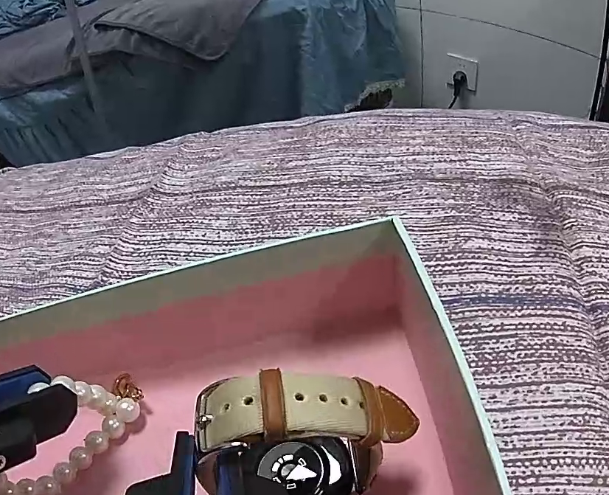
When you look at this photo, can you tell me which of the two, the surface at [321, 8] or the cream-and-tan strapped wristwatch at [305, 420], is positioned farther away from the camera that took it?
The surface at [321, 8]
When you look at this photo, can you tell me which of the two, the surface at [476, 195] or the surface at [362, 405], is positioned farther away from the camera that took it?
The surface at [476, 195]
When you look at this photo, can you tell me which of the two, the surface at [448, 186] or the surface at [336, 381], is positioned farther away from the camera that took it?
The surface at [448, 186]
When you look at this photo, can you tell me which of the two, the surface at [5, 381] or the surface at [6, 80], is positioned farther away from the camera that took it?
The surface at [6, 80]
